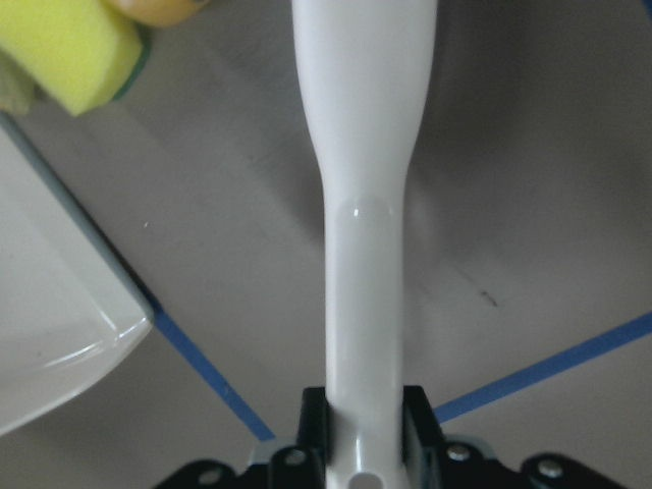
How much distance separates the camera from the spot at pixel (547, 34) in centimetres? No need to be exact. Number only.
16
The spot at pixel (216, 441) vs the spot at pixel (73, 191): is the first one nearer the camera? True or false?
false
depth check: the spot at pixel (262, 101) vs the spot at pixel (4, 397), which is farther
spot at pixel (4, 397)
